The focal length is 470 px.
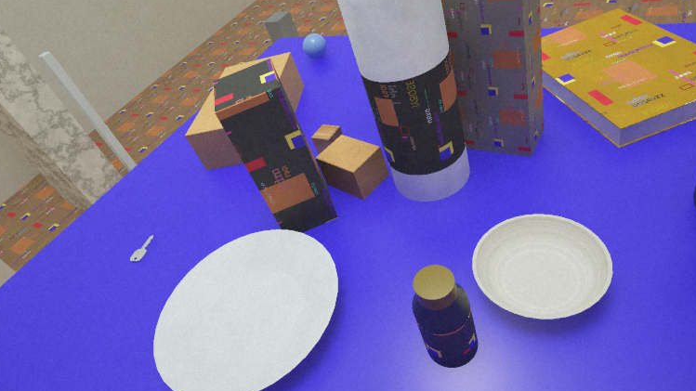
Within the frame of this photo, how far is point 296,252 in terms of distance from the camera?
1.645 feet

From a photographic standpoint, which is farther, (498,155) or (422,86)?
(498,155)

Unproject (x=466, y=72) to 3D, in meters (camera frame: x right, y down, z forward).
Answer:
(0.124, -0.128, 0.486)

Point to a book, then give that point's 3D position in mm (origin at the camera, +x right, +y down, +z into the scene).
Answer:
[633, 76], at (325, -135, 529)

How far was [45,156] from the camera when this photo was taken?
2.111 meters

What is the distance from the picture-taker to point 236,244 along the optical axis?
0.528 metres

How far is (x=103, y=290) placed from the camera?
574mm

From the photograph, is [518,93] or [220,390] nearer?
[220,390]

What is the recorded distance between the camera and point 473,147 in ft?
1.821

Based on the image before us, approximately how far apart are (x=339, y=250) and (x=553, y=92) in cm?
34.0

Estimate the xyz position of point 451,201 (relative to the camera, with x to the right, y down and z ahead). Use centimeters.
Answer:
(11.2, 0.6, 50.9)

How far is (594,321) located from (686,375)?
0.213 ft

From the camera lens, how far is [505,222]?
0.431 m

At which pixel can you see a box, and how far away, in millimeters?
(273, 147), 464 millimeters

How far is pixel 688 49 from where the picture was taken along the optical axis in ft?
1.753

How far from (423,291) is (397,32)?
0.694 feet

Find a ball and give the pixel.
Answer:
[314,45]

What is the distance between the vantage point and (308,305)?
45.7 centimetres

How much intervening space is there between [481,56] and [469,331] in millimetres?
268
